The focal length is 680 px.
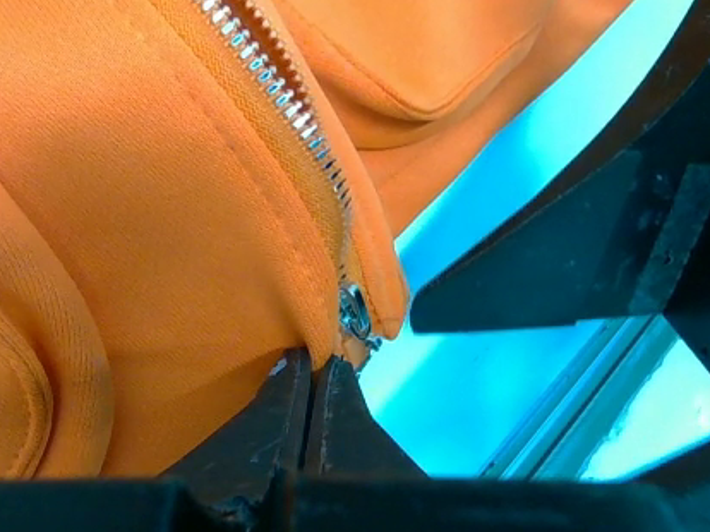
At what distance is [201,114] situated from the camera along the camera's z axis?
116 mm

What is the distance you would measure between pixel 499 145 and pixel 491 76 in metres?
0.038

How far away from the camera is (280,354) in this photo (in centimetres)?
13.8

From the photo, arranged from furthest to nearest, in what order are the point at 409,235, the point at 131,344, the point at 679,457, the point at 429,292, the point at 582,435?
the point at 582,435 → the point at 409,235 → the point at 429,292 → the point at 131,344 → the point at 679,457

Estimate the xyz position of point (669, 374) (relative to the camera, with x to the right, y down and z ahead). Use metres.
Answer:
(0.145, 0.050, 0.309)

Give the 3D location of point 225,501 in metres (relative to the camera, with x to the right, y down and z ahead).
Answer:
(-0.014, 0.025, 0.069)

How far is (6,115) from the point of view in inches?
4.36

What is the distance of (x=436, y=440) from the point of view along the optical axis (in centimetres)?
22.2

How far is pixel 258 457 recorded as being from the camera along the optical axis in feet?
0.285

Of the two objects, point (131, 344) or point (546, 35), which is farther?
point (546, 35)

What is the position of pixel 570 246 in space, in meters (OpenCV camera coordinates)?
(0.056, -0.005, 0.178)

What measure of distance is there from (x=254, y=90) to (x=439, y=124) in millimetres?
112

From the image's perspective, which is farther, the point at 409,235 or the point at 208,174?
the point at 409,235

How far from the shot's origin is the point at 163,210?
0.402 feet

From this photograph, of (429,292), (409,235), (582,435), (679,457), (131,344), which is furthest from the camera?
(582,435)

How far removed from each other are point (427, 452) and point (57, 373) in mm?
131

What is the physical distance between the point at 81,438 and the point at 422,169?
134 millimetres

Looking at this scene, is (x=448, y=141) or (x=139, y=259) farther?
(x=448, y=141)

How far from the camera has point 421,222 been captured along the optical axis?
0.226 metres

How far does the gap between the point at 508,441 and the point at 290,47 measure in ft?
0.572

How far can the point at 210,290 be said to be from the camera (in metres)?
0.131

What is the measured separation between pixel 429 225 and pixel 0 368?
0.144 meters

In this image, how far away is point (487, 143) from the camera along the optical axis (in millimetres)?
243
